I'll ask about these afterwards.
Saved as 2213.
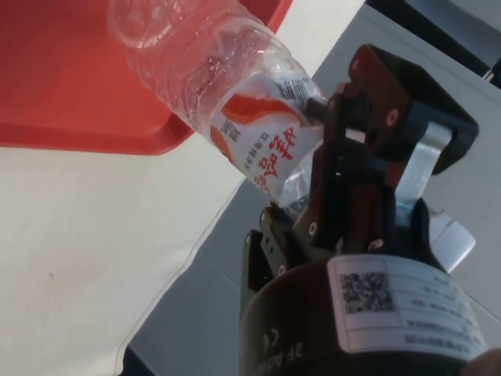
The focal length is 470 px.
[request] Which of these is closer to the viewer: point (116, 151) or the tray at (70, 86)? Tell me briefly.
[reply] The nearer one is the tray at (70, 86).
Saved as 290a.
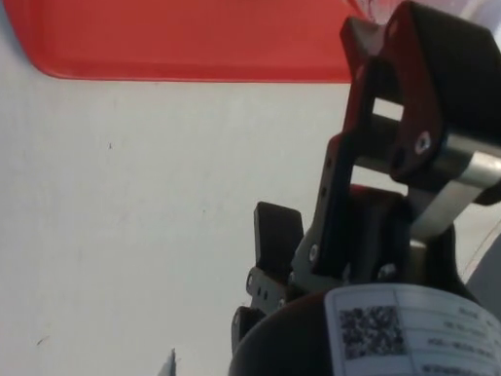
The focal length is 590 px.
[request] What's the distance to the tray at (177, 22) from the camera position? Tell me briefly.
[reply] I'd estimate 45.9 cm.
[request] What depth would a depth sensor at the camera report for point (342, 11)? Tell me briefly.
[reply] The camera is 50.6 cm from point (342, 11).
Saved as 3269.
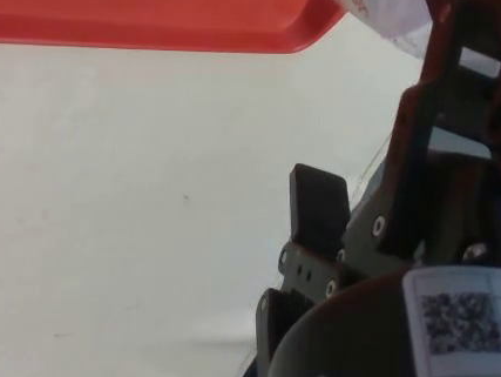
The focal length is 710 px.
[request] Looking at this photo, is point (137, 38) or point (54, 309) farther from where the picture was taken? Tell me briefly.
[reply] Point (54, 309) is the farther one.
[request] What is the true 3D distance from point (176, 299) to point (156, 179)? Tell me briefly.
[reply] Estimated: 19.2 cm.
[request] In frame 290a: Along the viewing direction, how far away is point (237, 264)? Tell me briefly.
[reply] Maybe 65.1 cm.
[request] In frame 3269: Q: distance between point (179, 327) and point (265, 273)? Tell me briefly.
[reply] The distance is about 11.5 cm.
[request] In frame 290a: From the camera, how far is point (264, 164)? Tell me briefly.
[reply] Approximately 57.9 cm.
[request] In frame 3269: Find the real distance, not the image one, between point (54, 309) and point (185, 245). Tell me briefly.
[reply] That's roughly 12.6 cm.
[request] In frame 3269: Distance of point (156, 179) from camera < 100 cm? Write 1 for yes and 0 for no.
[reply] 1
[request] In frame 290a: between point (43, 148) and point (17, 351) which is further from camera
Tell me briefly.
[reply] That's point (17, 351).
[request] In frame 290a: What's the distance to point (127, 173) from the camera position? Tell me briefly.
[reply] Estimated at 52.9 cm.
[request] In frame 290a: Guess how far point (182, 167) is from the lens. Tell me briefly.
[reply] About 54.6 cm.
